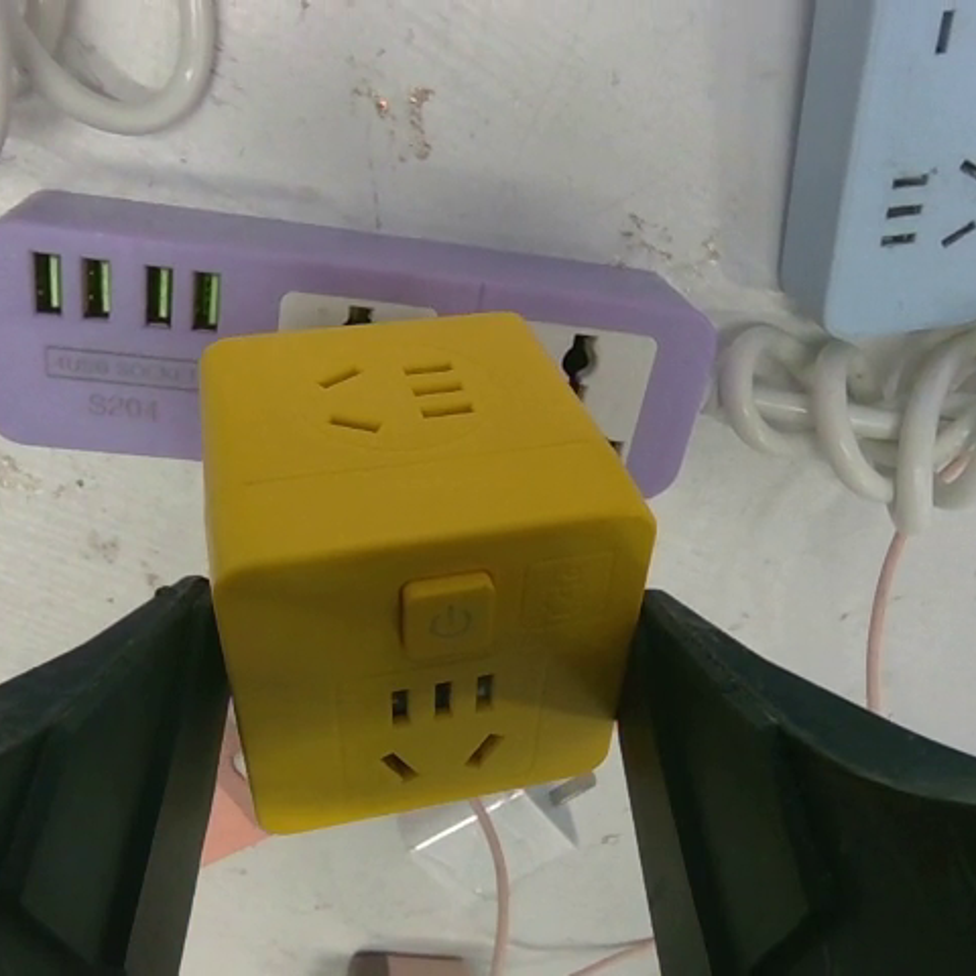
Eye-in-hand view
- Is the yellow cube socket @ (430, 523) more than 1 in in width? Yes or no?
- Yes
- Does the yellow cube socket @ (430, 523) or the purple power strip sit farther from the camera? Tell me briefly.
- The purple power strip, it's more distant.
